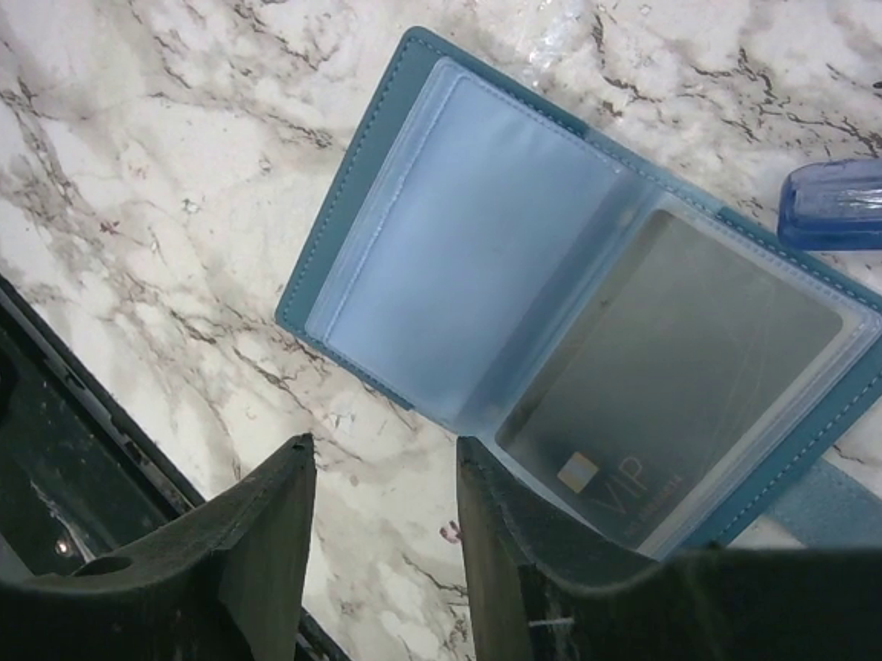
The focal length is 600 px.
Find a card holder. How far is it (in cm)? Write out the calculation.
Position in the image: (525, 260)
Opposite edges: (331, 187), (829, 447)
Span in the image = sqrt((829 - 331)^2 + (447 - 187)^2) = 562 px
Actual span ≈ 15.8 cm
Depth = focal length * actual span / span in the image = 600 * 15.8 / 562 = 16.9 cm
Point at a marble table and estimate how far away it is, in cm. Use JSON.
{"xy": [97, 184], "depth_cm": 28.5}
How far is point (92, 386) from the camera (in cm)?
31.6
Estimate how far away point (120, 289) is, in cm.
28.9
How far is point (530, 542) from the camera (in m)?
0.082
